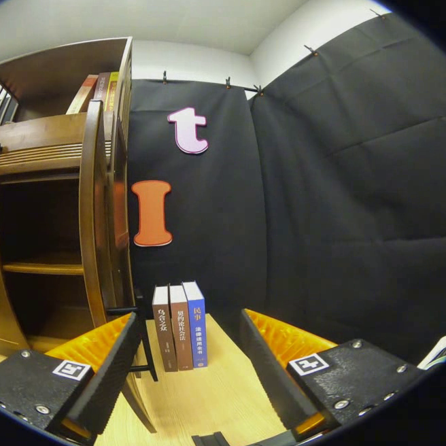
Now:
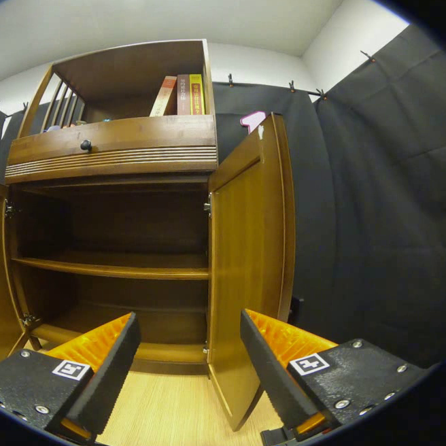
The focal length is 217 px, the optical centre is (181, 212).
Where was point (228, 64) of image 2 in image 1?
[170, 62]
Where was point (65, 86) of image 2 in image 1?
[0, 88]
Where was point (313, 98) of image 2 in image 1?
[249, 95]
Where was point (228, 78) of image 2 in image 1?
[163, 75]
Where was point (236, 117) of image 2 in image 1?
[163, 114]
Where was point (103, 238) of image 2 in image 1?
[28, 238]
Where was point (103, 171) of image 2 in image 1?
[11, 170]
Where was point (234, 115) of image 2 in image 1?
[162, 111]
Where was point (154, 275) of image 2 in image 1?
[58, 272]
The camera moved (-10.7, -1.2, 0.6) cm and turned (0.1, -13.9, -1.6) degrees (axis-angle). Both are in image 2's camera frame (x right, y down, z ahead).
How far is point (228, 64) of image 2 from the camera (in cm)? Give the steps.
Same point in image 1: (170, 62)
Lens distortion: too large to triangulate
Depth by eye: about 154.6 cm
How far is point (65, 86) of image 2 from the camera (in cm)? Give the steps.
Same point in image 1: (0, 88)
Lens distortion: too large to triangulate
Depth by eye: about 70.1 cm
